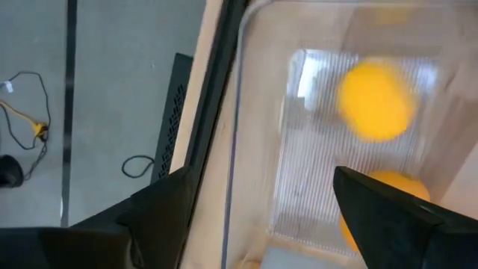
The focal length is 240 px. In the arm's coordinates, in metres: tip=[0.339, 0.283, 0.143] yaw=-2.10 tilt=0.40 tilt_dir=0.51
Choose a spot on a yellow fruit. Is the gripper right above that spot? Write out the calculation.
Yellow fruit: at (373, 101)
Spot straight below the gripper: (301, 136)
Gap right in the image ≈ 0.056 m
Gap up in the image ≈ 0.035 m
Image right, in the arm's axes = (cos(yaw), sin(yaw)) = (cos(-2.10), sin(-2.10)) = (-0.505, -0.863)
Image up, in the arm's axes = (-sin(yaw), cos(yaw)) = (0.863, -0.505)
Move = gap right × image right + gap up × image up = 0.056 × (-0.505, -0.863) + 0.035 × (0.863, -0.505) = (0.002, -0.066) m
Target = tip + move = (0.339, 0.283) + (0.002, -0.066) = (0.341, 0.217) m
Distance to move = √(0.002² + (-0.066)²) = 0.066 m
Lined up (within 0.02 m)? 0.066 ≥ 0.02, so no
